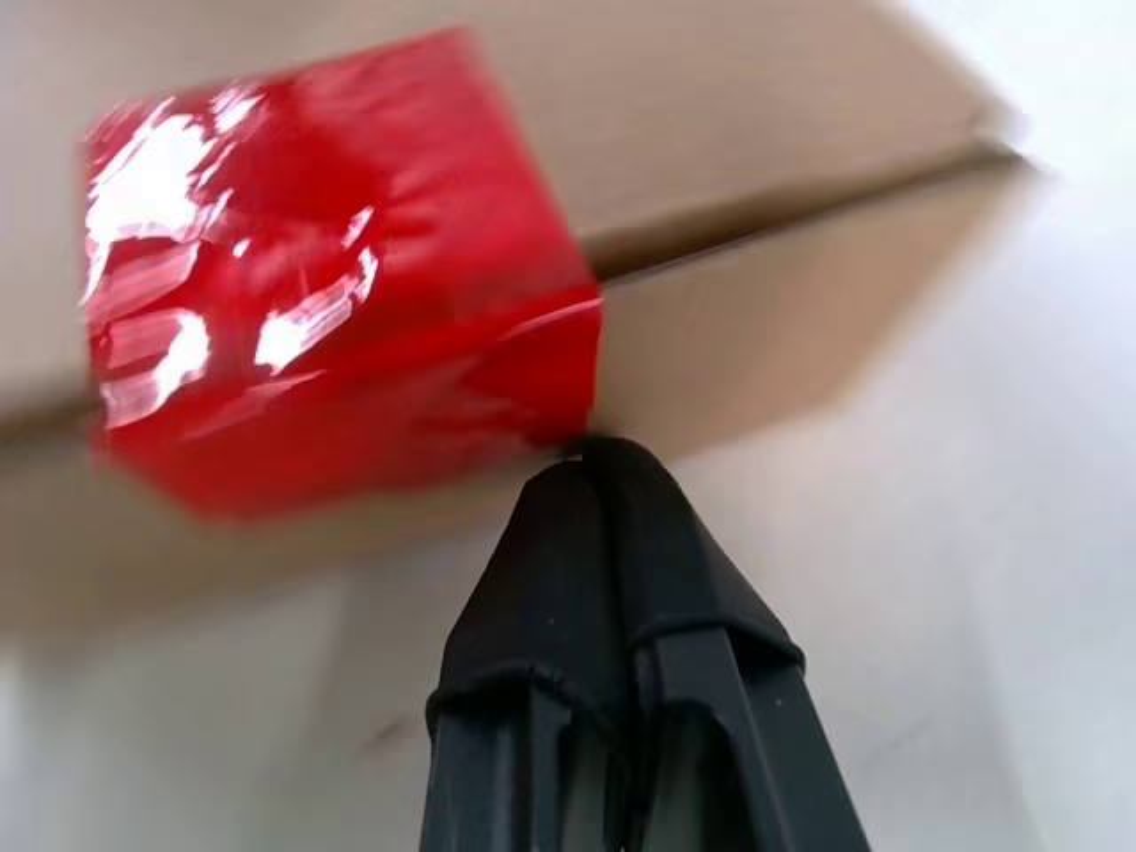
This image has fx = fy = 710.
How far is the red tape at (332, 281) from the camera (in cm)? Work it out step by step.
Physical size ~ 4.4 cm
Edges: (89, 337), (565, 229)
Size in the image = sqrt((565 - 89)**2 + (337 - 229)**2) = 488 px
Depth = focal length * physical size / size in the image = 710 * 4.4 / 488 = 6.4 cm
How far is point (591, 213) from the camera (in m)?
0.070
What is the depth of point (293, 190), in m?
0.070
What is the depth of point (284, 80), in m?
0.077
